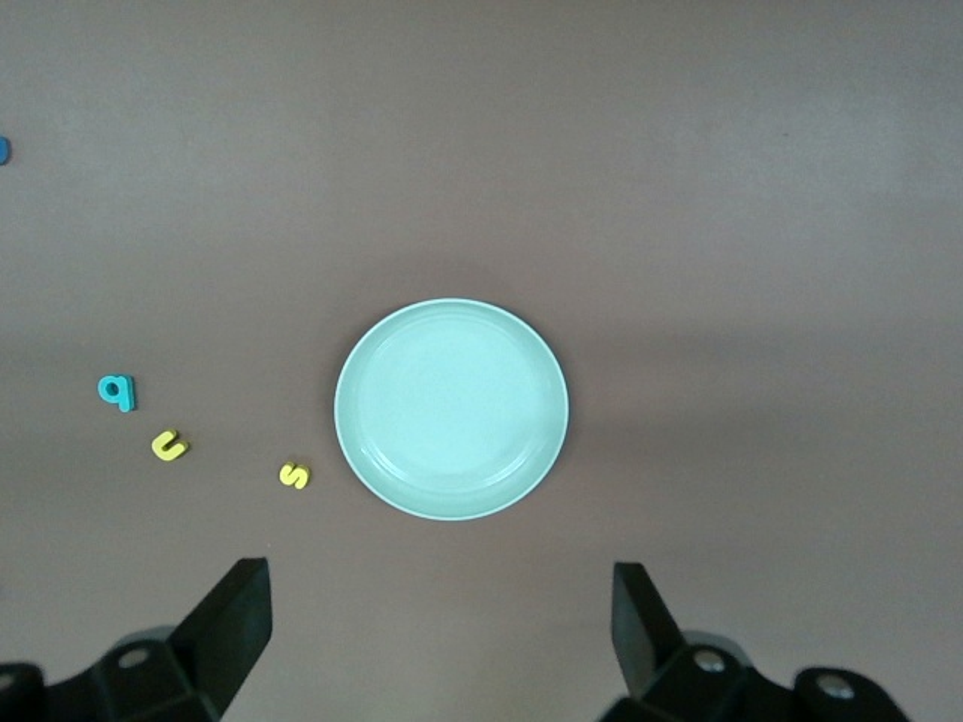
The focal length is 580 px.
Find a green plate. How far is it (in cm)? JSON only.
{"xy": [453, 408], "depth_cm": 51.6}
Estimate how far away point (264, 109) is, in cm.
45.4
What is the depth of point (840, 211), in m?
0.49
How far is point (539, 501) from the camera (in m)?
0.54
